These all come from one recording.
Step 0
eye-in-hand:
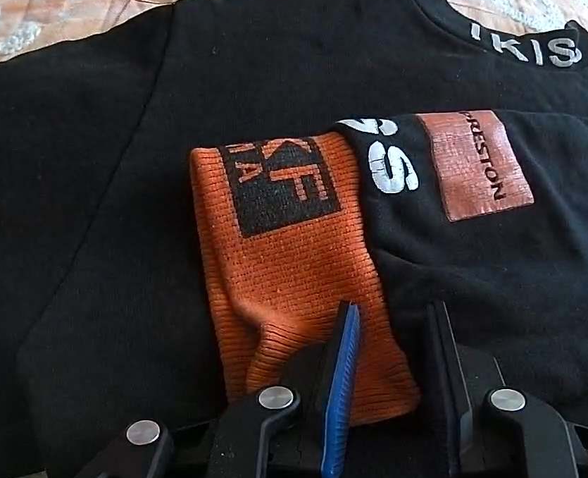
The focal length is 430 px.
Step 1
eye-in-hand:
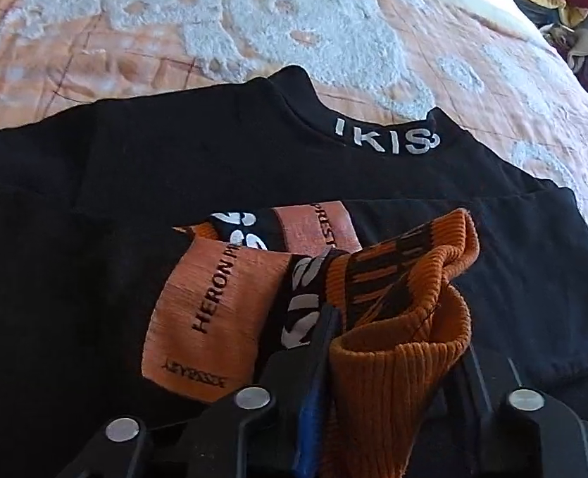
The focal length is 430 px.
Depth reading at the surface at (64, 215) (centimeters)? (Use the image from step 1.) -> approx. 17.2 cm
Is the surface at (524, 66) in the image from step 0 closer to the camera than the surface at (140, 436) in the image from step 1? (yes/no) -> no
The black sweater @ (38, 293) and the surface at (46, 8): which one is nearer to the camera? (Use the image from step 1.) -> the black sweater @ (38, 293)
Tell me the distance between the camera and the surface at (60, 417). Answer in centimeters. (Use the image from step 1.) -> approx. 12.6 cm
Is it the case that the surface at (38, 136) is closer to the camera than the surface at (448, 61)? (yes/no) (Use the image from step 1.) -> yes
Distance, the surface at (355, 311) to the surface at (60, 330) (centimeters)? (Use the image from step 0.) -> approx. 8.0 cm
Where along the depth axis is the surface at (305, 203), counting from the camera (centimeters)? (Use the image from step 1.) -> approx. 22.9 cm
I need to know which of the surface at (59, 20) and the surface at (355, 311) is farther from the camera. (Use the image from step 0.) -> the surface at (59, 20)
